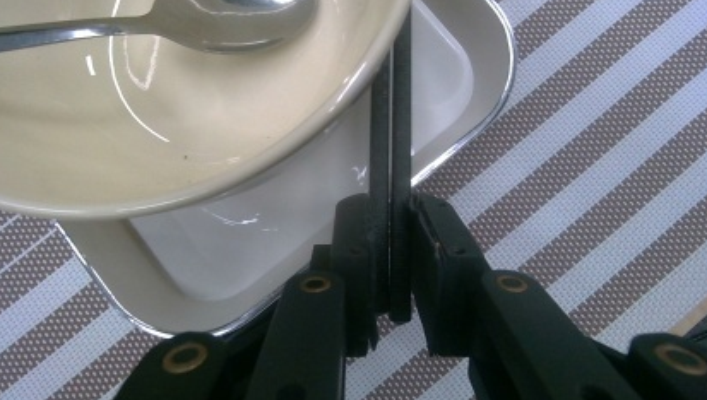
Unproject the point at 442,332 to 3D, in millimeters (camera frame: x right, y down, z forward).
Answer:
(18, 27, 74)

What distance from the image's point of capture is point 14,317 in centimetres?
13.2

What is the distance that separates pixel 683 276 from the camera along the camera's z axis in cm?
13.1

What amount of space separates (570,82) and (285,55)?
105 millimetres

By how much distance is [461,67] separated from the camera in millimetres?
135

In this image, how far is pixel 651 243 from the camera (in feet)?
0.43

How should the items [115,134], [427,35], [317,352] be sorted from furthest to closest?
[427,35]
[115,134]
[317,352]

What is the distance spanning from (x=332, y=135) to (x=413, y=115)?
3.0 centimetres

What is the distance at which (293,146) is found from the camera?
6.5cm

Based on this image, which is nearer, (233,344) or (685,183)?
(233,344)

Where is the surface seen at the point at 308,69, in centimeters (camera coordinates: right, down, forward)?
(-1.5, -4.3, 12.2)

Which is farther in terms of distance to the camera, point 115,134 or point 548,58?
point 548,58

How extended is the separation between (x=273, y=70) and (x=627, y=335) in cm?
15.3

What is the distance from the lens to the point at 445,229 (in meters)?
0.08

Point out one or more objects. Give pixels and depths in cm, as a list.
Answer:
- metal spoon [206, 16]: 10.7 cm
- cream bowl [166, 122]: 12.3 cm
- white square plate [456, 70]: 13.5 cm

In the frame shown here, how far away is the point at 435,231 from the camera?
0.263ft

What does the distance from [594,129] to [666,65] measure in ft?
0.12

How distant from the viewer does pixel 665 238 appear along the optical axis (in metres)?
0.13
